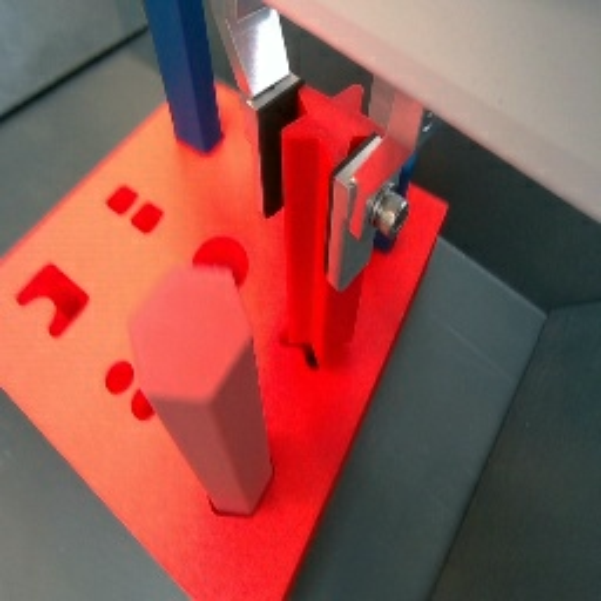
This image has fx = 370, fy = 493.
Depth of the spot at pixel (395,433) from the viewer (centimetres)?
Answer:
23.7 centimetres
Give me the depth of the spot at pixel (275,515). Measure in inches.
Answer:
6.7 inches
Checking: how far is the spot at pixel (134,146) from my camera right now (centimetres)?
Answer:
28.0 centimetres
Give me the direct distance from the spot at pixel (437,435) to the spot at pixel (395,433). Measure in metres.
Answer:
0.027 metres
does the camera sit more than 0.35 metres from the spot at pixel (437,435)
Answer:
no
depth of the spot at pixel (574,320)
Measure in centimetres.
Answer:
25.0 centimetres
